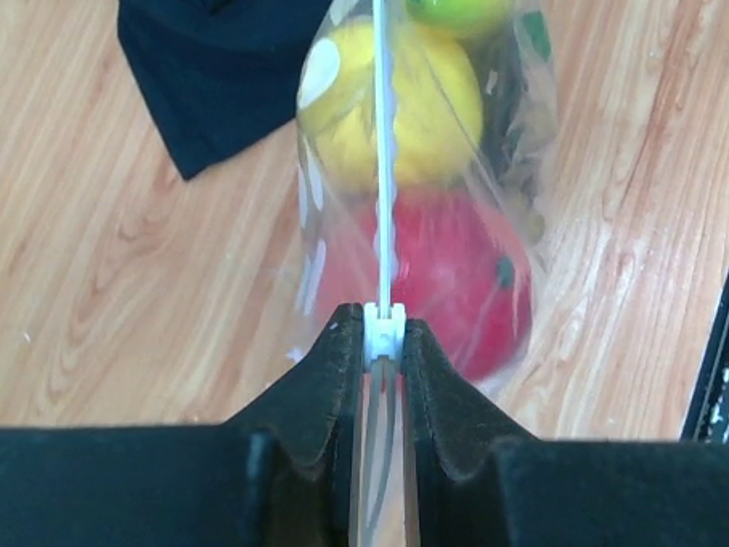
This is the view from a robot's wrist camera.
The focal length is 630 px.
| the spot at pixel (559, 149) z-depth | 0.388 m. |
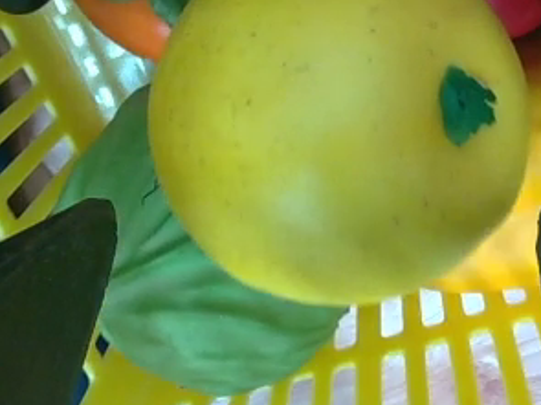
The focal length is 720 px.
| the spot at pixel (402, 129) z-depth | 0.124 m. |
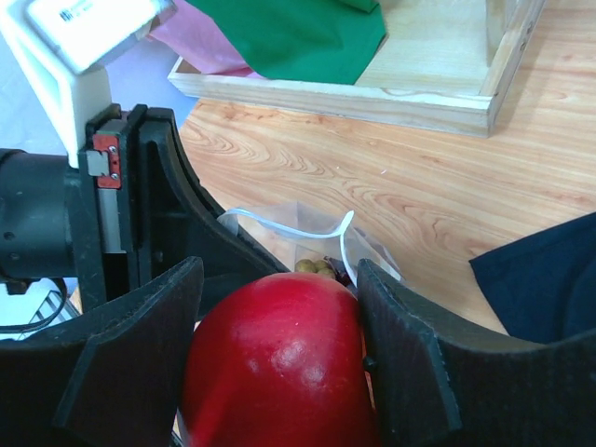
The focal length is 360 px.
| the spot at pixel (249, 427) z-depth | 0.096 m. |
